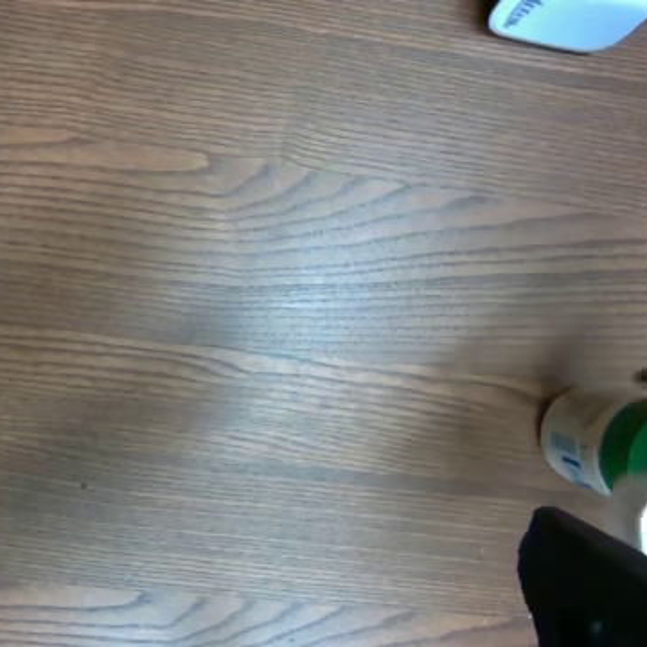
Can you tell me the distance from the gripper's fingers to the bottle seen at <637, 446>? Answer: My estimate: 29.5 centimetres.
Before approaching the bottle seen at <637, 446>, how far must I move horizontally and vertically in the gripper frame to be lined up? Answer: It's 20.7 centimetres to the right and 11.8 centimetres down in the gripper's frame.
